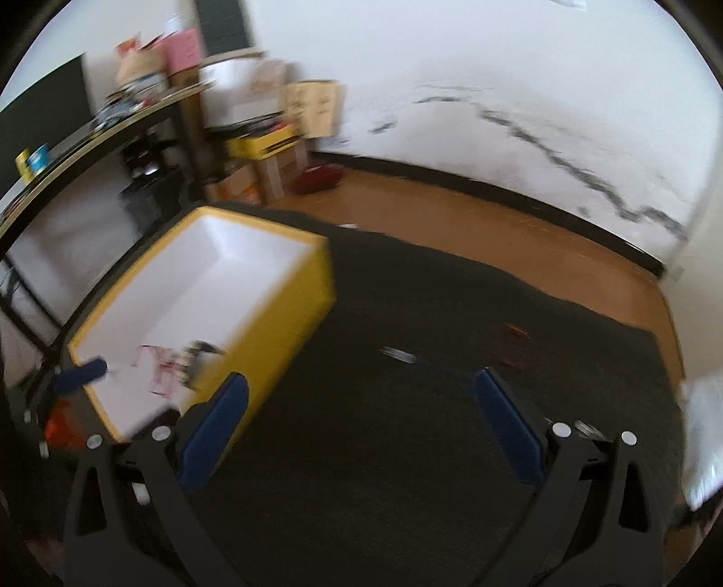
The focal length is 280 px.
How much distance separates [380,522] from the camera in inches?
8.04

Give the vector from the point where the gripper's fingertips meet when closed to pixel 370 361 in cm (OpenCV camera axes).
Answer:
(0.8, 4.1, 19.5)

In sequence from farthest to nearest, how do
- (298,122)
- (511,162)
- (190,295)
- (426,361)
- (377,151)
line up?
(377,151) → (298,122) → (511,162) → (190,295) → (426,361)

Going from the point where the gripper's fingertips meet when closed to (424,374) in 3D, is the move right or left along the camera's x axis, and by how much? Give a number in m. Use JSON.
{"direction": "right", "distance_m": 0.071}

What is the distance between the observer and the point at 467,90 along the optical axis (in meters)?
1.003

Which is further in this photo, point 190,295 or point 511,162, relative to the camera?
point 511,162

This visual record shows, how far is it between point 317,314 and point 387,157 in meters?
1.415

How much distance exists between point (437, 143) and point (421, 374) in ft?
4.517

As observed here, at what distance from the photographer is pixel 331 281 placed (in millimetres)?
408

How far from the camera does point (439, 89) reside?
106.0cm

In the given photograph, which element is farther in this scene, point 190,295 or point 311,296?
point 190,295

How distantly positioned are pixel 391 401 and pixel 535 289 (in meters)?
0.299

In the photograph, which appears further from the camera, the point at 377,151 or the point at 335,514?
the point at 377,151

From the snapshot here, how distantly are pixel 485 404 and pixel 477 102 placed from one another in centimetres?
145.6

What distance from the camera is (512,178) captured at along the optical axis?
4.027 ft

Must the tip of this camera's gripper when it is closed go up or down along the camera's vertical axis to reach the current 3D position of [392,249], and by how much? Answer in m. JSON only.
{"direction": "up", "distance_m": 0.113}

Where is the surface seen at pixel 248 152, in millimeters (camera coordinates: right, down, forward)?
(-569, -716, 1165)

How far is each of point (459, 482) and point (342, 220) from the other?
121.7cm

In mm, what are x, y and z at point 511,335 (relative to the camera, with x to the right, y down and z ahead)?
(203, 54, 338)

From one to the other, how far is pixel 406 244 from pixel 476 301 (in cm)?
15.5

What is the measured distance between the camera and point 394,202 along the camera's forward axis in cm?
137.3

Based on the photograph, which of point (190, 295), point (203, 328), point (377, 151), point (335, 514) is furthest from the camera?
point (377, 151)

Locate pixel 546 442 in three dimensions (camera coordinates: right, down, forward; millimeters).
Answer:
(55, 44, 61)

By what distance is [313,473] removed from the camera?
0.239m

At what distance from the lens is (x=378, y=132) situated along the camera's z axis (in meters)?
1.386

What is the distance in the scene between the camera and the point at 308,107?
1237 mm

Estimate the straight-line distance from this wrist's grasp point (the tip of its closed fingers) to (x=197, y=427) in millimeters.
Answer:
81
